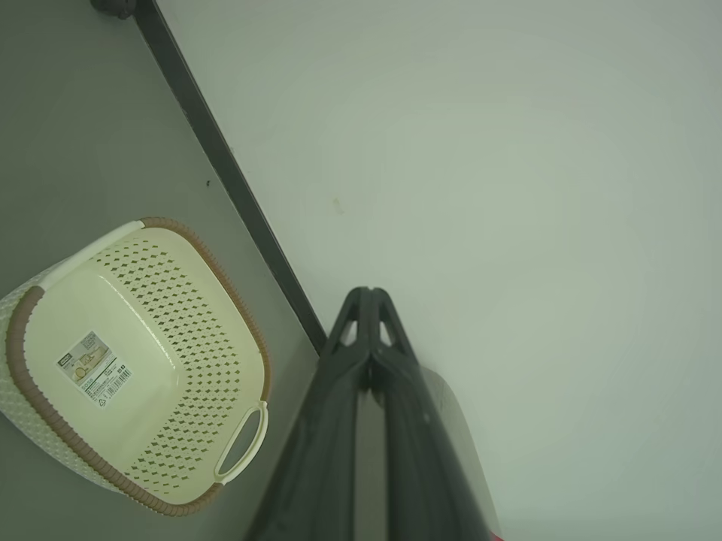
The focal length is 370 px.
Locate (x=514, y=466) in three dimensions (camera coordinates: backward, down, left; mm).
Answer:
(-886, 496, -388)

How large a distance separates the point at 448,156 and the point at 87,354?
1.882ft

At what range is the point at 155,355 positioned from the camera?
1.659 feet

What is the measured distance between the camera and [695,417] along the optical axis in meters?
0.711

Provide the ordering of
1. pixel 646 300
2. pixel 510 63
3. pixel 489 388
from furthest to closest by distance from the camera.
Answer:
pixel 489 388 → pixel 646 300 → pixel 510 63

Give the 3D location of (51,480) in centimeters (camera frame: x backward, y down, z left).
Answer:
(-36.8, 22.7, 33.5)

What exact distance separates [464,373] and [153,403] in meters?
0.592

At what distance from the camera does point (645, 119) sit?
0.501 metres

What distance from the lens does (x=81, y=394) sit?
1.380 ft

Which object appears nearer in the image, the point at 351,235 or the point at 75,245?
the point at 75,245

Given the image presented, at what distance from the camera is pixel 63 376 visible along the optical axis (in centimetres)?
40.8

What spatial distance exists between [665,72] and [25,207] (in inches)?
32.08

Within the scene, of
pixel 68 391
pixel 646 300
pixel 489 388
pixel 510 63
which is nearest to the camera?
pixel 68 391

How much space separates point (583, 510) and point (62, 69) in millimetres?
1429

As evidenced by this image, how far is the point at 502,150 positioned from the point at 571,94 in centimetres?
11.4

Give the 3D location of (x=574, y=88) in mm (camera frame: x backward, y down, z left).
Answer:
(-504, -253, -297)

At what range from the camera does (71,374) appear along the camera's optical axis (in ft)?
1.364

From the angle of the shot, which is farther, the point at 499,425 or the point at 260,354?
the point at 499,425

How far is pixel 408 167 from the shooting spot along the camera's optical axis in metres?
0.604

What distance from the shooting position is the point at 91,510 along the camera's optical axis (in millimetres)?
397

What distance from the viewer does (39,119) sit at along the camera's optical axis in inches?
17.70

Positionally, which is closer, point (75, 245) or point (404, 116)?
point (75, 245)

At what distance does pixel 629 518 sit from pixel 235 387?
1.095 m
